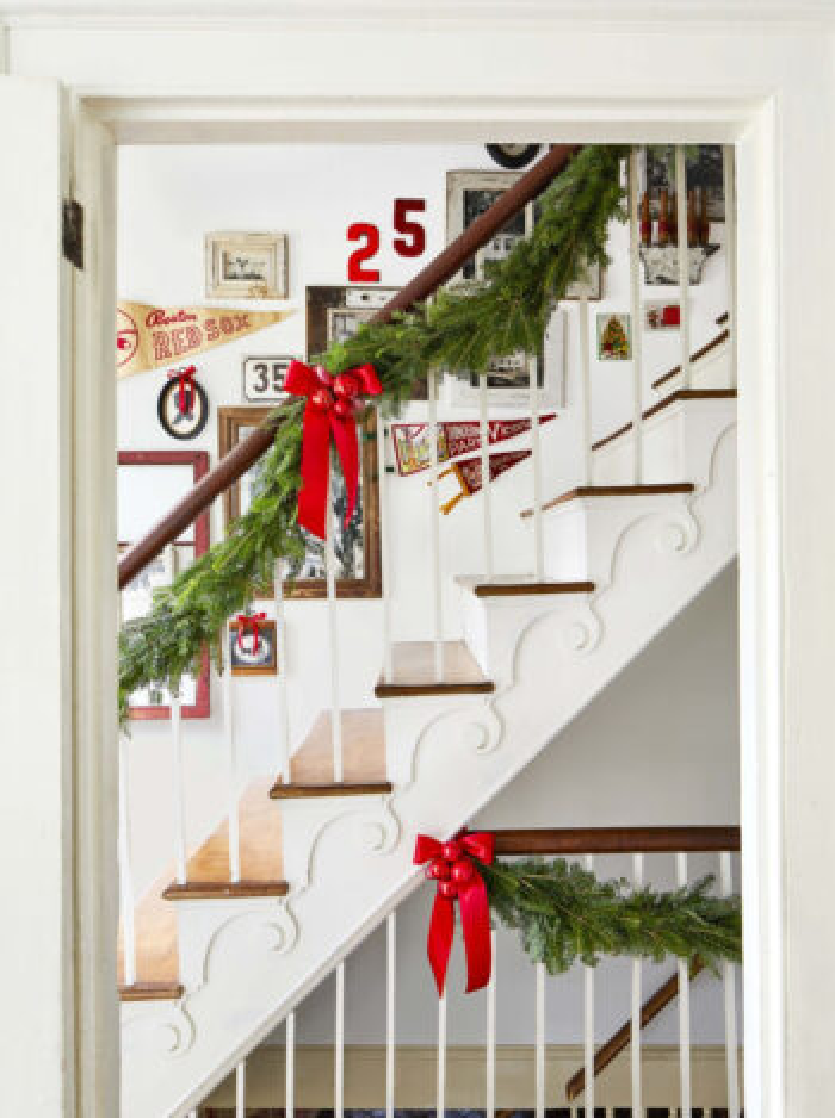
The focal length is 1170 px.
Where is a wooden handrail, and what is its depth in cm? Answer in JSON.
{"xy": [382, 315], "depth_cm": 241.7}
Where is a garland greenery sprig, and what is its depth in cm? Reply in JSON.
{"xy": [397, 373], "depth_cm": 234.9}
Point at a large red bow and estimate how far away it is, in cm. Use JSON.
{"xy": [320, 430], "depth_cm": 226.6}
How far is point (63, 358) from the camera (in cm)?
153.5
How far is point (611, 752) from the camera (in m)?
3.511
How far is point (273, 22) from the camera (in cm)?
154.1
